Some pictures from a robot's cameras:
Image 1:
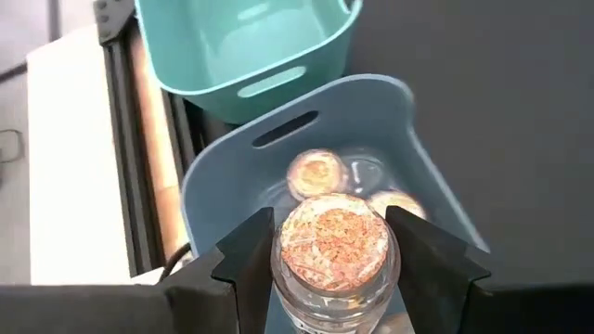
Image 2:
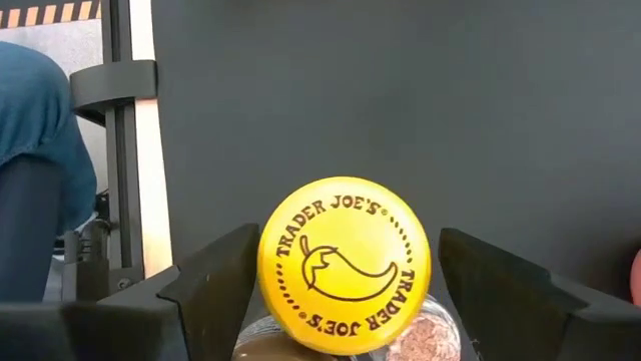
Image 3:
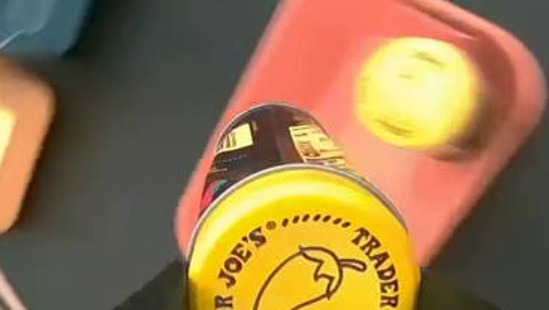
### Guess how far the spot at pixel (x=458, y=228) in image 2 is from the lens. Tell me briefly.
0.194 metres, roughly.

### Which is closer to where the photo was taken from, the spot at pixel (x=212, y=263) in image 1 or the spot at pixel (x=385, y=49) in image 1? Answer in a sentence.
The nearer one is the spot at pixel (x=212, y=263) in image 1.

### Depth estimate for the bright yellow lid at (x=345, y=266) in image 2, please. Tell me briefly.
Depth: 0.085 metres.

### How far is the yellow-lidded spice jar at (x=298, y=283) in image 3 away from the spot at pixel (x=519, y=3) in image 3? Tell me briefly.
approx 0.277 metres

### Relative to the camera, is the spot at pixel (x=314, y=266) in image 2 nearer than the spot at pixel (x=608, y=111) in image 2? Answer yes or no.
yes

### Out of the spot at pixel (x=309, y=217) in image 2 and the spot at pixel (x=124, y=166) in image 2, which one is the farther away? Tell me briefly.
The spot at pixel (x=124, y=166) in image 2.

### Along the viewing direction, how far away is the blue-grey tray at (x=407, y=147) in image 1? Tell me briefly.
Somewhere near 0.191 metres.

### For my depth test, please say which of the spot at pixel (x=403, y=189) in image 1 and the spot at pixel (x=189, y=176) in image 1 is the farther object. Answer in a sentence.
The spot at pixel (x=403, y=189) in image 1 is farther.

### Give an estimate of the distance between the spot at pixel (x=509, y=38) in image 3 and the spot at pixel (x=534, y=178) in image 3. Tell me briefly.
Around 0.101 metres, point to point.

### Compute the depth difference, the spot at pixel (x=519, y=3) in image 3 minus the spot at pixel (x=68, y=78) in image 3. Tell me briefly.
Roughly -0.202 metres.

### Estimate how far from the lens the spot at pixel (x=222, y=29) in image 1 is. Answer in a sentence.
It's about 0.299 metres away.

